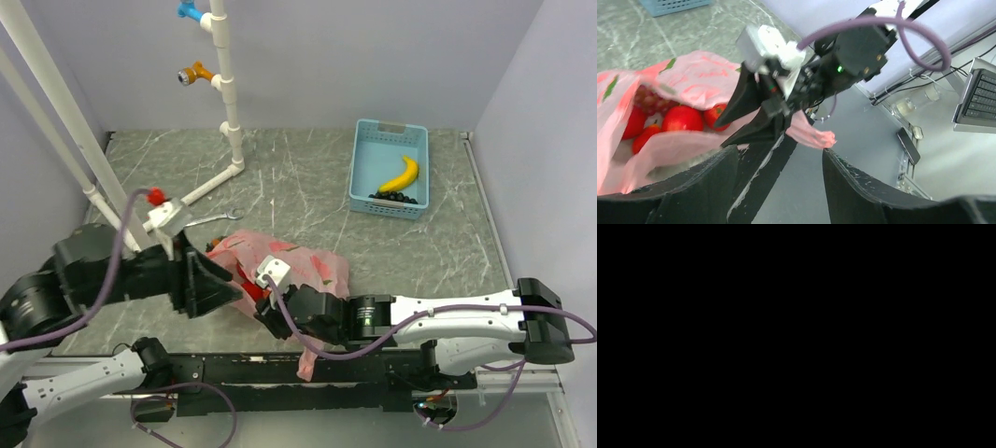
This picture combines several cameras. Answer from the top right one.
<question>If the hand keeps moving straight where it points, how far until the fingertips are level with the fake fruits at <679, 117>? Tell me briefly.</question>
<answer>About 18.3 centimeters along the axis.</answer>
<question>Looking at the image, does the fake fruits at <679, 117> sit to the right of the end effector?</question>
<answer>no</answer>
